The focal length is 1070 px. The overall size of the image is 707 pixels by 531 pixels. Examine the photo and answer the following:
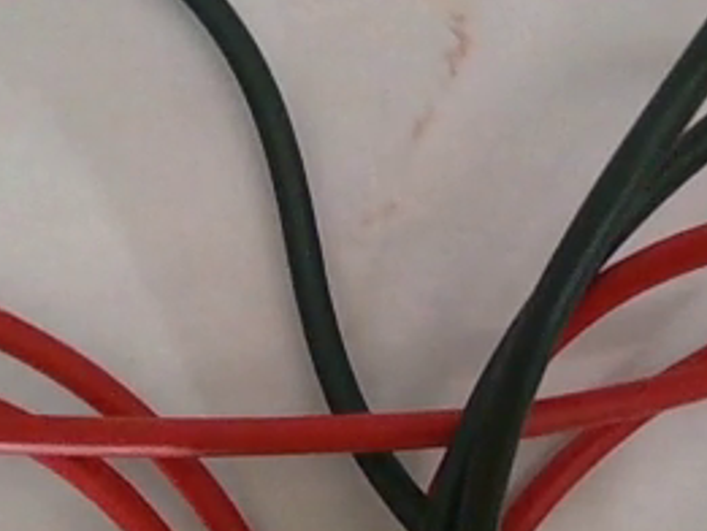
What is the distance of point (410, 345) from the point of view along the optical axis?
10.1 centimetres

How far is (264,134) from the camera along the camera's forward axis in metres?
0.10

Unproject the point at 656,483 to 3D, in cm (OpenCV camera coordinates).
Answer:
(3.0, 2.1, 10.1)

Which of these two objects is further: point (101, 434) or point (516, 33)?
point (516, 33)

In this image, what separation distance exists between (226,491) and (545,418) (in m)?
0.03

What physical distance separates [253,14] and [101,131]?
0.02 m

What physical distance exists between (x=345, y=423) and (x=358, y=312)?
15 millimetres

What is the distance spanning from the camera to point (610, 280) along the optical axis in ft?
0.32

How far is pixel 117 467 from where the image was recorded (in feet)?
0.32

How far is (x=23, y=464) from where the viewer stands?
96 millimetres

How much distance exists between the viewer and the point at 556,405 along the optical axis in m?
0.09

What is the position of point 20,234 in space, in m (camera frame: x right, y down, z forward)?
(-0.030, -0.003, 0.100)

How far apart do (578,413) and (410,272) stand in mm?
21

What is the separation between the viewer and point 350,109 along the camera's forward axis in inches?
4.14

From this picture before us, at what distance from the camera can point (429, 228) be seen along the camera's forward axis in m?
0.10
